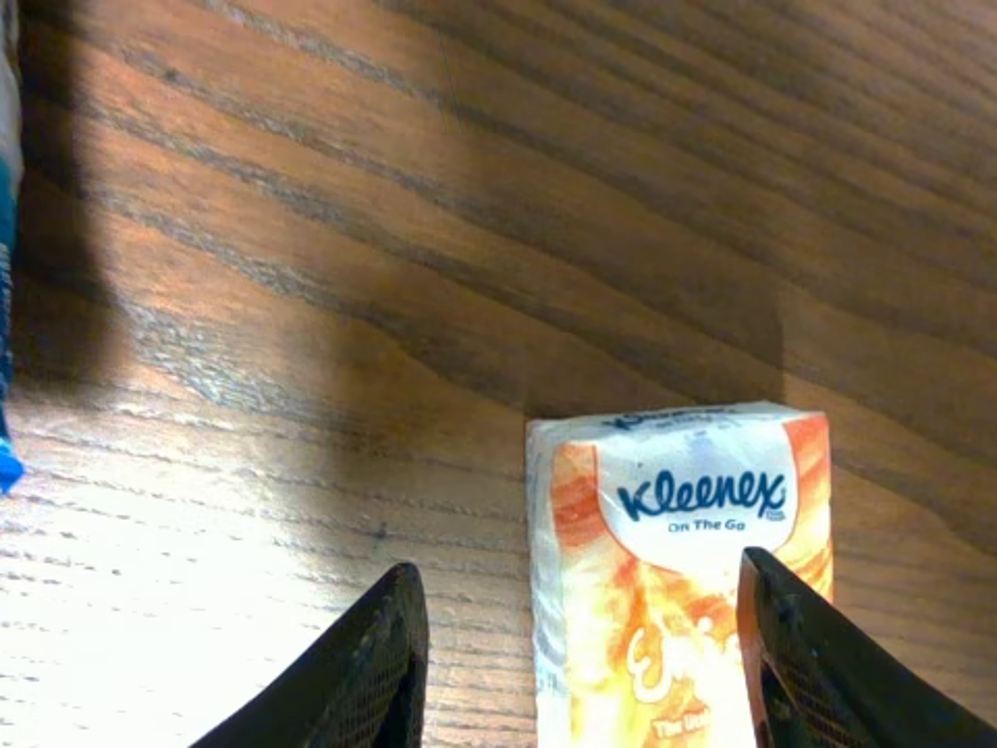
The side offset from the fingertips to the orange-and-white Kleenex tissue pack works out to 1.8 cm right.
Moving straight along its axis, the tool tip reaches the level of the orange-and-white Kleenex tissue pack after 2.4 cm.
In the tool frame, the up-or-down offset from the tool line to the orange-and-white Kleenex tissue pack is 0.6 cm up.
